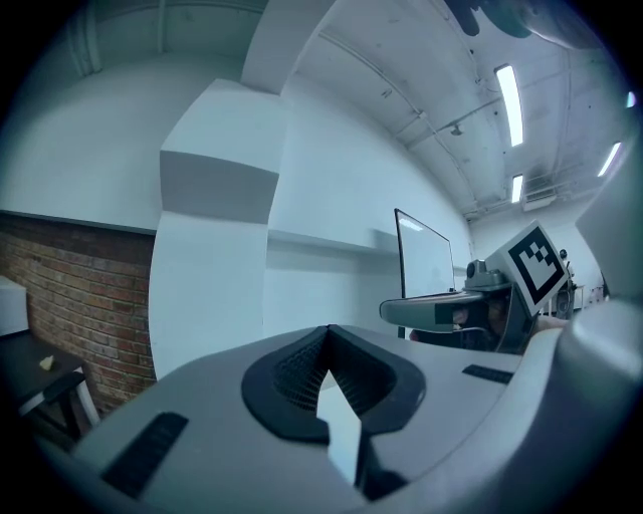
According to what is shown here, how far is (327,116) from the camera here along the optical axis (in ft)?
3.135

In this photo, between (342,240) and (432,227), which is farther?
(432,227)

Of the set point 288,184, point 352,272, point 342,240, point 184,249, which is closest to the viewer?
point 184,249

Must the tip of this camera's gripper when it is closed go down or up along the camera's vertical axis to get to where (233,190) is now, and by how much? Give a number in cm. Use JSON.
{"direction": "up", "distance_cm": 27.0}

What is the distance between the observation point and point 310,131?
32.58 inches

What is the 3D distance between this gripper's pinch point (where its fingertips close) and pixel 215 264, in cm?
51.2

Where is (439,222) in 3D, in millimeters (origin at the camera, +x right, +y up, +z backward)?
(1659, 467, -1847)

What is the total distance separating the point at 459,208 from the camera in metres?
3.221

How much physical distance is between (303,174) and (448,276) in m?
1.629

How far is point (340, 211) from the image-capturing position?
82.4 cm

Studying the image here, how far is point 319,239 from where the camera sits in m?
0.745

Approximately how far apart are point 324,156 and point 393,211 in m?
0.684

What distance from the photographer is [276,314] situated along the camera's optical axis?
2.317 feet

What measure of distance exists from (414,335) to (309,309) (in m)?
0.696

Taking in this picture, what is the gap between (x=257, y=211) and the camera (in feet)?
1.715

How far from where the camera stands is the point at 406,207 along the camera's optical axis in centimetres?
129.7

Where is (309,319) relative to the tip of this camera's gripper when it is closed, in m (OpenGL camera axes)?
(-0.084, -0.303, -0.680)

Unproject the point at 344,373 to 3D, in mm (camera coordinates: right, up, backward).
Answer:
(14, -80, -86)

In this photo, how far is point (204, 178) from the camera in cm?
37.9

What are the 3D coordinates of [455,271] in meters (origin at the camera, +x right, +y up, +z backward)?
(2.590, -0.331, -2.427)

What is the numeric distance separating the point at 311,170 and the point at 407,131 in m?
1.828

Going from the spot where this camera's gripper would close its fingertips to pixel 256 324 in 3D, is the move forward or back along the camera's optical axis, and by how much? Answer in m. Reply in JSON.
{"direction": "forward", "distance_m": 0.378}

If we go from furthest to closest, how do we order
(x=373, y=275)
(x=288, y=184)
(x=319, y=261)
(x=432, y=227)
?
(x=432, y=227), (x=373, y=275), (x=319, y=261), (x=288, y=184)

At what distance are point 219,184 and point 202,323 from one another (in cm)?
46.4

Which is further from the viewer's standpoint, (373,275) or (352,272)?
(373,275)

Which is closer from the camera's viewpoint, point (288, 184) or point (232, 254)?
point (232, 254)

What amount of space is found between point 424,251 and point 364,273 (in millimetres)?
496
